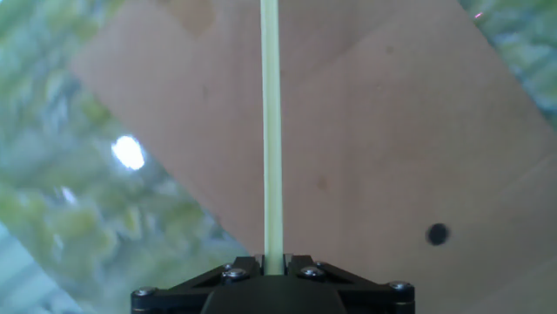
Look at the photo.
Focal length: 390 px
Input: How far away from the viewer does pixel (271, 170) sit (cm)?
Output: 17.7
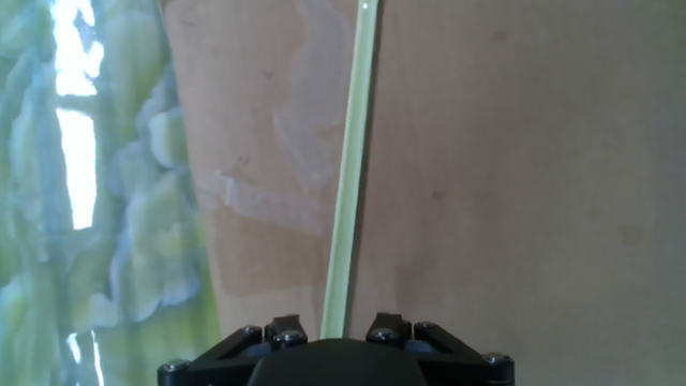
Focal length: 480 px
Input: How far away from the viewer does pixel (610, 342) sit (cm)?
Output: 27.4
